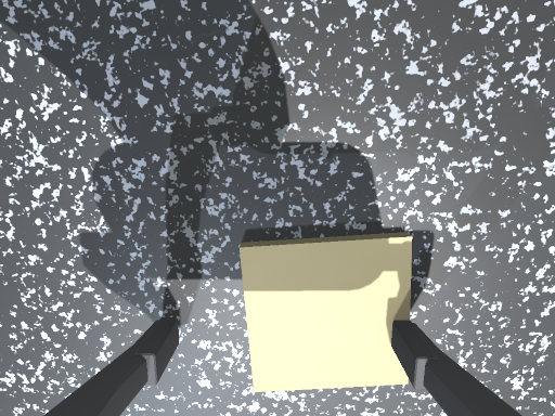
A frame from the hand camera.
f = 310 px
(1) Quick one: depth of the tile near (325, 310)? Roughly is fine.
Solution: 6 inches
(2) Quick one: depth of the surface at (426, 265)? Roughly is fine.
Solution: 6 inches
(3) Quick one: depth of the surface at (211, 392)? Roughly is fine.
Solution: 6 inches
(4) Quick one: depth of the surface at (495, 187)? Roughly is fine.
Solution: 5 inches
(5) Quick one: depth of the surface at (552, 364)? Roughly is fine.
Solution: 6 inches
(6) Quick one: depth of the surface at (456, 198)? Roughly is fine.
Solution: 5 inches
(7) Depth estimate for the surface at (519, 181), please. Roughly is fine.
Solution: 5 inches
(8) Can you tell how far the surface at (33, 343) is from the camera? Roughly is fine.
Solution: 6 inches
